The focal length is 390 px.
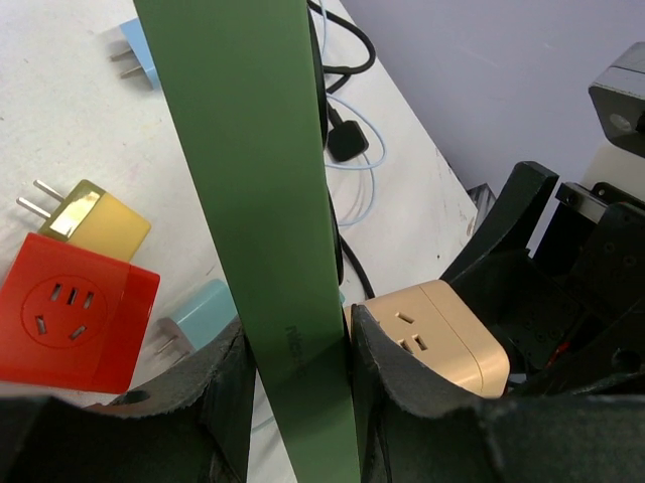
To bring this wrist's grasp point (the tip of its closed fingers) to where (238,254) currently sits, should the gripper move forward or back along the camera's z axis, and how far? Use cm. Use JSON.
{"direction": "back", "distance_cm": 5.3}

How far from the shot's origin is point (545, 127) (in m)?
0.563

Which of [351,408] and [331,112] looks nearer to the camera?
[351,408]

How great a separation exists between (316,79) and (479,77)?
1.819ft

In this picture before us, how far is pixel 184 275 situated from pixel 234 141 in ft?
0.683

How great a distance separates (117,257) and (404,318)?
15.9 centimetres

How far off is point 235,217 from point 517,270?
177 millimetres

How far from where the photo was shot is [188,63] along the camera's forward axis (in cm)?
7.1

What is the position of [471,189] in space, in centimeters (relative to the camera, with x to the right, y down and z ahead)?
(24.5, -9.5, 67.7)

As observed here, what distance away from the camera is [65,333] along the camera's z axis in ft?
0.536

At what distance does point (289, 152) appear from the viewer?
0.084 metres

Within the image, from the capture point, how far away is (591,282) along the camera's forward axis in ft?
0.591

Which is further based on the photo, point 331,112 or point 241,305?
point 331,112

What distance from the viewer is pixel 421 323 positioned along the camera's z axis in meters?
0.168

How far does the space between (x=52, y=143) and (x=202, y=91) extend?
0.213 m

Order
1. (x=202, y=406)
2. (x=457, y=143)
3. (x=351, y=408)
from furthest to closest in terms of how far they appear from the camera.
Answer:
(x=457, y=143) > (x=351, y=408) > (x=202, y=406)

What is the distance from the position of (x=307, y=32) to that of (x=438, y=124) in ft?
1.955

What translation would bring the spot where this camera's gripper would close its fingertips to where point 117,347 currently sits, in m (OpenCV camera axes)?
(-0.087, 0.022, 0.028)

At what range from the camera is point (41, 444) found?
3.4cm

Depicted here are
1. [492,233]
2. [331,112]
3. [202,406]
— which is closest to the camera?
[202,406]

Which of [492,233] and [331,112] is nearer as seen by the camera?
[492,233]

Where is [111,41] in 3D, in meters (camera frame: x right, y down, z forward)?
(-0.152, -0.142, 0.272)

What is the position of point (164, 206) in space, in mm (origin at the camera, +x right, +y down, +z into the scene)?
(-113, -26, 270)

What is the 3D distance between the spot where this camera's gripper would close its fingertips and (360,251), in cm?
25.8

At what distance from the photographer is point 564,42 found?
0.487 m

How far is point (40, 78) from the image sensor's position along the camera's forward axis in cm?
23.5

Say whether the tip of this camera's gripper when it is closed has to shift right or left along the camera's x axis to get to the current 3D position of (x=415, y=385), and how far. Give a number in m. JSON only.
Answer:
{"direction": "right", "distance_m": 0.025}
